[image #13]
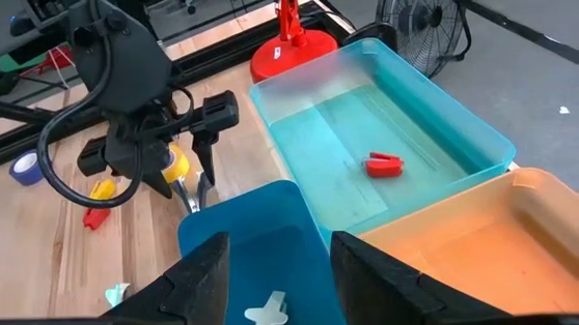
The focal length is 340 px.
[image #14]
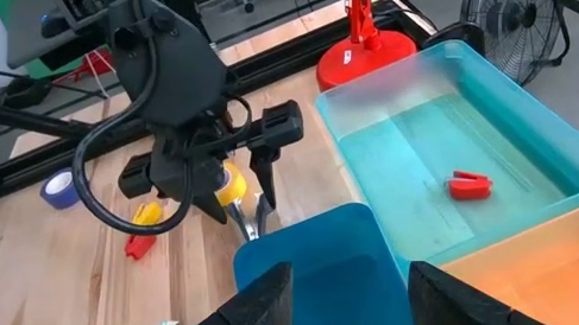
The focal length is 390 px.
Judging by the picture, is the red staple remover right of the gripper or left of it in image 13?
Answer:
Right.
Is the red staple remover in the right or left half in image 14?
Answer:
Right.
